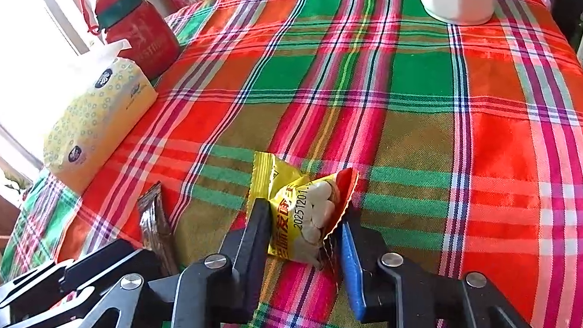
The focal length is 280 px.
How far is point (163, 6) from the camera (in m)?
1.149
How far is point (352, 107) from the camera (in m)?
0.176
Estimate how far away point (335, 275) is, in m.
0.117
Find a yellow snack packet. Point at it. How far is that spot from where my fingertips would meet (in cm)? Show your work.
Where the fingertips would meet: at (302, 216), depth ≈ 12.9 cm
Yellow snack packet: at (308, 209), depth ≈ 10.7 cm
Forward = object depth - fingertip depth = 10.7 - 12.9 = -2.2 cm
Right of the fingertips ≈ 0.2 cm
Down from the fingertips ≈ -0.9 cm
Total distance = √(forward² + right² + down²) = √((-2.2)² + 0.2² + (-0.9)²) = 2.4 cm
